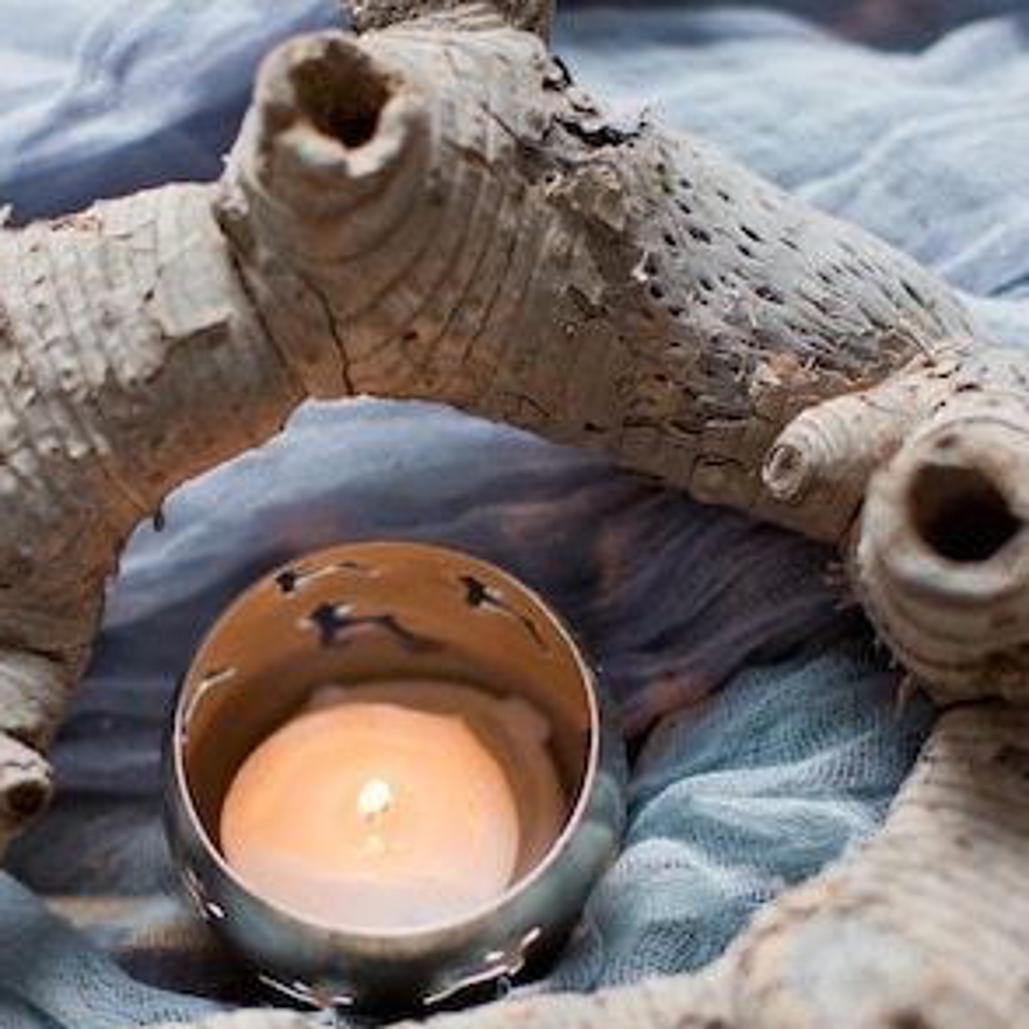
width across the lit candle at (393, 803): 1.5 inches
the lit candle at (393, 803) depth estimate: 15.7 inches
